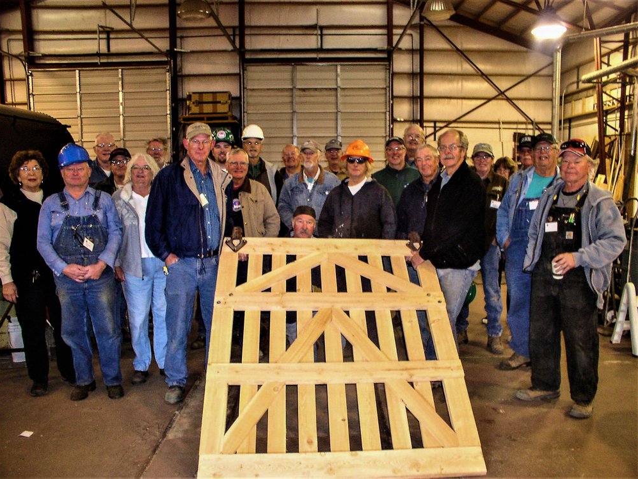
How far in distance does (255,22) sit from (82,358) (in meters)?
12.2

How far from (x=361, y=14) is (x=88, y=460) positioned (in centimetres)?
1372

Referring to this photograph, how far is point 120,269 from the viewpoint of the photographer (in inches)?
171

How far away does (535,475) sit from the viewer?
2.93 m

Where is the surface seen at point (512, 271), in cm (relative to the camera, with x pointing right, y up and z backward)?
(178, -29, -440)

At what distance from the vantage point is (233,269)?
11.8ft

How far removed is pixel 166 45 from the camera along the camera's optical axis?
45.8 feet

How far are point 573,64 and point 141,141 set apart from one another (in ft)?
41.3

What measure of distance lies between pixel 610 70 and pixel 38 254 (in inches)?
326

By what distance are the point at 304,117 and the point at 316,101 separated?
0.56 metres

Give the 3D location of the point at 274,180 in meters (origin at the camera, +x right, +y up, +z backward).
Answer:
(-0.55, 0.72, -5.93)

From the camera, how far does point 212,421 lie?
2.81 meters

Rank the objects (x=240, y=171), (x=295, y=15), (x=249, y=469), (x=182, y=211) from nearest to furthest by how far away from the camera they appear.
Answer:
(x=249, y=469)
(x=182, y=211)
(x=240, y=171)
(x=295, y=15)

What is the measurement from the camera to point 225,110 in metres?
12.5

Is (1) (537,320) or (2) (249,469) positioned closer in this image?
(2) (249,469)

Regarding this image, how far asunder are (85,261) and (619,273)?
616 cm

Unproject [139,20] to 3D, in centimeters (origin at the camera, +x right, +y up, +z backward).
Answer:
(-521, 637, -1393)

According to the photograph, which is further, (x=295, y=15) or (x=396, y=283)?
(x=295, y=15)

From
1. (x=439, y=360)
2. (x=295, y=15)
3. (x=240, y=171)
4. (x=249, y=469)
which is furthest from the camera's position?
(x=295, y=15)

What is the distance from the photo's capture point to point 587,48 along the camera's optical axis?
13.1 meters

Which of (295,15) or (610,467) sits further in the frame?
(295,15)

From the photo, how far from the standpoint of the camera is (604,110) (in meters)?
12.3

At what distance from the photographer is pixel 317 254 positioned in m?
3.71
